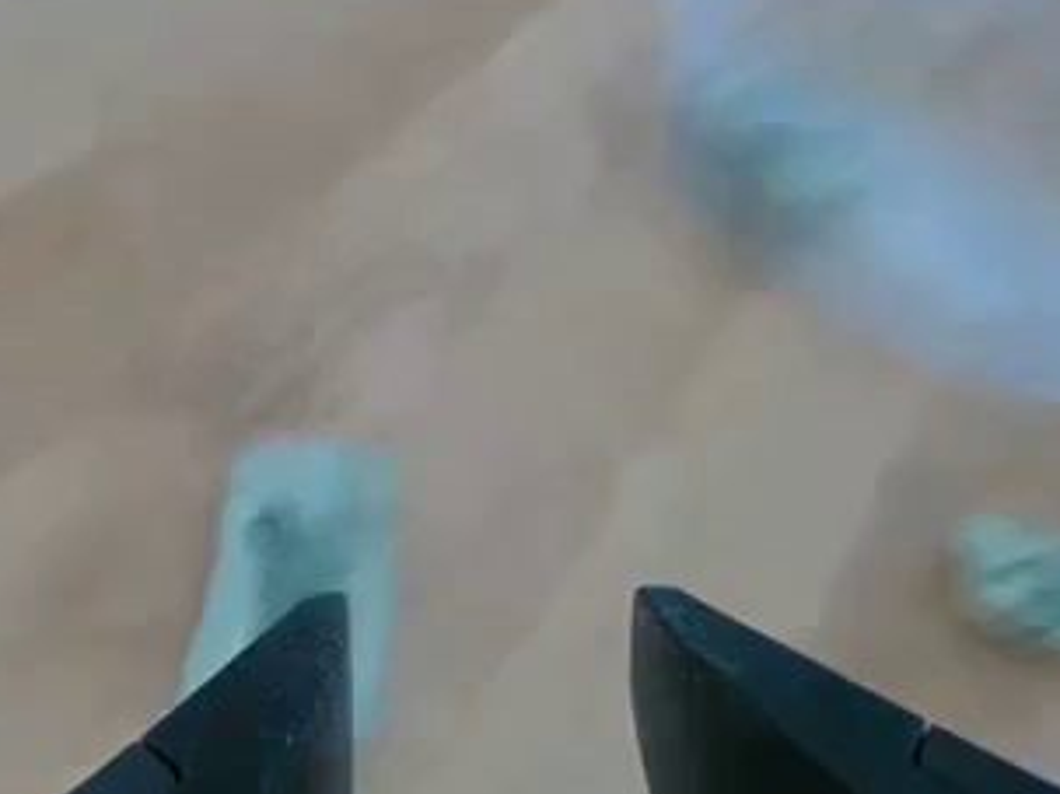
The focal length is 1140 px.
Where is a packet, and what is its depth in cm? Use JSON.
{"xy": [295, 529], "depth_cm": 21.1}
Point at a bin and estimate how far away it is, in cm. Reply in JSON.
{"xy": [974, 138], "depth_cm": 32.9}
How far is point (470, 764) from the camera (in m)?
0.197
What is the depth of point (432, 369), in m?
0.242
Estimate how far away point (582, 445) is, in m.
0.240
